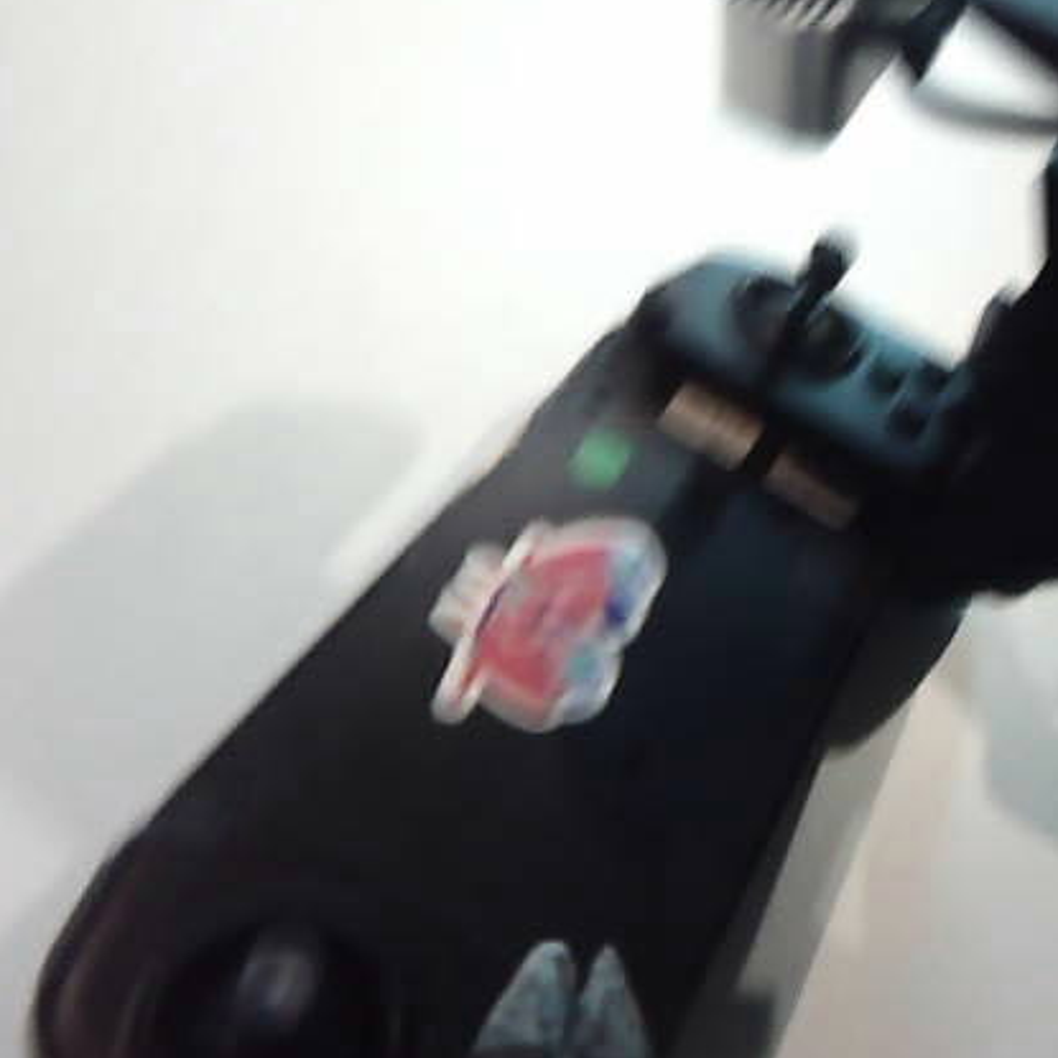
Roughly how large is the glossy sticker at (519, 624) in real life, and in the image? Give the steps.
True size ≈ 3.7 cm
Edges: (432, 624), (641, 624)
Apparent size = 641 - 432 = 209 px
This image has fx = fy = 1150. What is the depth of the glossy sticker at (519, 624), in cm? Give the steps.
Distance = focal length × true size / apparent size = 1150 × 3.7 / 209 = 20.4 cm
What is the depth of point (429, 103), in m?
0.304
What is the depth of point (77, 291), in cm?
23.6
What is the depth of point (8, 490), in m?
0.210
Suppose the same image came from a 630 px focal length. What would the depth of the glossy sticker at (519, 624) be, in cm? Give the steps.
Distance = focal length × true size / apparent size = 630 × 3.7 / 209 = 11.2 cm
